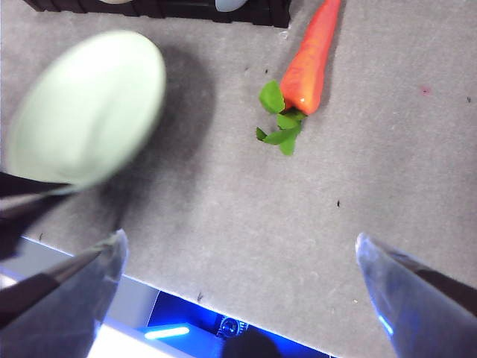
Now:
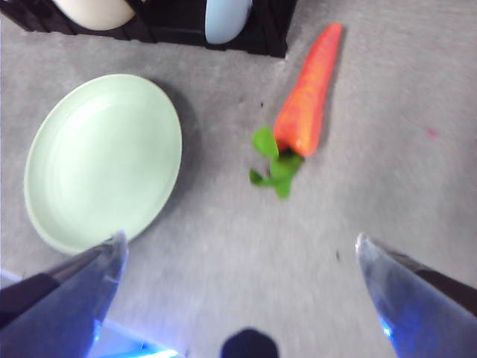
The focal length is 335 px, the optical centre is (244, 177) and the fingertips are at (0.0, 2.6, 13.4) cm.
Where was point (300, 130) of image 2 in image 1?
[303, 90]
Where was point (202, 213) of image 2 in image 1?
[211, 172]
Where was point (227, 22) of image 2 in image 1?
out of view
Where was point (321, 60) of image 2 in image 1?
[322, 27]
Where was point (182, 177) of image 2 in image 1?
[192, 140]
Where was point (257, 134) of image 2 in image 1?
[263, 89]
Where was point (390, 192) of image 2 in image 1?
[386, 144]
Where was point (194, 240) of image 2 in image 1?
[205, 197]
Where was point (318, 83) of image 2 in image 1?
[320, 47]
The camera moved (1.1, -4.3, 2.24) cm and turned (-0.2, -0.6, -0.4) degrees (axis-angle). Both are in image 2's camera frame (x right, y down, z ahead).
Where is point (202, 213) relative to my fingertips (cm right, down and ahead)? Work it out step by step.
Same point in image 1: (211, 172)
Lens distortion: small
With the camera's turn undone = (211, 172) rotated by (0.2, 0.6, 0.4) degrees = (215, 171)
Parallax in y = 171 − 213 = -42 px
Pixels from centre = 171 − 177 = -6 px
Depth = (focal length × move down − pixels from centre × move ahead) ÷ parallax = (335 × (-4.3) − (-6) × 2.24) ÷ (-42) = (-1440.5 − (-13.44)) ÷ (-42) = -1427.06 ÷ (-42) = 34.0 cm
Right of the camera = (x − centre x) × depth ÷ focal length = (202 − 244) × 34.0 ÷ 335 = -4.3 cm
Down from the camera = (y − centre y) × depth ÷ focal length = (213 − 177) × 34.0 ÷ 335 = 3.7 cm
From the fingertips = (right, down, depth) − fingertips = (-4.3, 3.7, 34.0) − (0.0, 2.6, 13.4) = (-4.3, 1.1, 20.6) cm
Between the fingers? no
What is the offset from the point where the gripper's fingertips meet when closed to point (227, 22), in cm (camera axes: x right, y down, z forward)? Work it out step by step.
Same point in image 1: out of view, so can't triangulate
Depth by eye ≈ 27.8 cm
Right of the camera = (x − centre x) × depth ÷ focal length = (227 − 244) × 27.8 ÷ 335 = -1.4 cm
Down from the camera = (y − centre y) × depth ÷ focal length = (22 − 177) × 27.8 ÷ 335 = -12.9 cm
From the fingertips = (right, down, depth) − fingertips = (-1.4, -12.9, 27.8) − (0.0, 2.6, 13.4) = (-1.4, -15.5, 14.4) cm
Between the fingers? no
